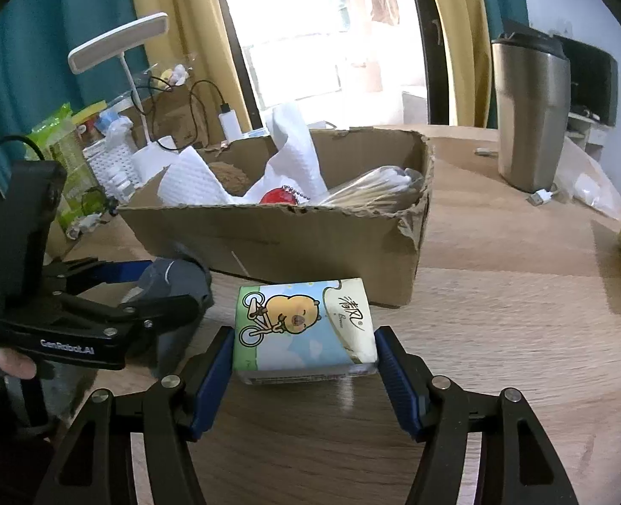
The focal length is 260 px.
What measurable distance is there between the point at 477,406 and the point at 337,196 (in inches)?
5.60

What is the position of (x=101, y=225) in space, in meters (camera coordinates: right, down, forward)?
(-0.388, -0.055, 0.372)

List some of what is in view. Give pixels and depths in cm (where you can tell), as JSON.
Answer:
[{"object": "cartoon-printed tissue pack", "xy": [305, 331], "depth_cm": 10.8}, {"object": "red ball", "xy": [277, 197]}, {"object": "box", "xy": [292, 246], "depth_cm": 13.3}, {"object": "steel tumbler", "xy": [530, 110]}]

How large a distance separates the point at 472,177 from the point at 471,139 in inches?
5.41

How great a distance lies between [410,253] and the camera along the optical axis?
0.107 meters

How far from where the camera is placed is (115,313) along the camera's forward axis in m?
0.105

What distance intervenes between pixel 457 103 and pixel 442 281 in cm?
83.1

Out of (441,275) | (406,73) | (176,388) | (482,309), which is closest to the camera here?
(176,388)

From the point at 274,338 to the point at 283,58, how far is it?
2.403 meters

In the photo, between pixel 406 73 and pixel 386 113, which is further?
pixel 386 113

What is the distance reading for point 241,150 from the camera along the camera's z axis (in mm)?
257

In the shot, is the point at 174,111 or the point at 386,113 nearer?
the point at 174,111

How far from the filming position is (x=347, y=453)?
0.094 meters

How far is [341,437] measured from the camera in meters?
0.100

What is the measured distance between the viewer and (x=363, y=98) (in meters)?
2.105

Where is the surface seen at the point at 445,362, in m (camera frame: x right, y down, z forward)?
(0.071, 0.057, 0.116)

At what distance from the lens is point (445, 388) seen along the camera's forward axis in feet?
0.225

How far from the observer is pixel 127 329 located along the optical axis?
0.102 m
